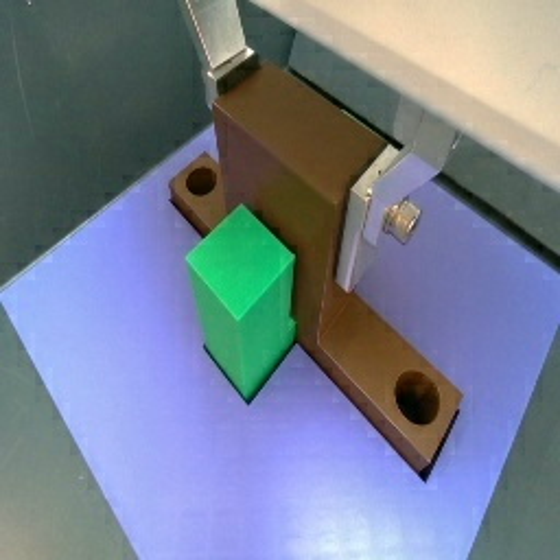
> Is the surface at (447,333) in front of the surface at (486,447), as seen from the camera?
no
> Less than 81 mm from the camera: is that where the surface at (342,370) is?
no
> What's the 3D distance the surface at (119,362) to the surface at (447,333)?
around 169 mm
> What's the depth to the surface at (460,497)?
around 145 mm
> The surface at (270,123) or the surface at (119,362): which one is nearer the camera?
the surface at (270,123)
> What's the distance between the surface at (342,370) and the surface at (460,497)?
around 63 mm
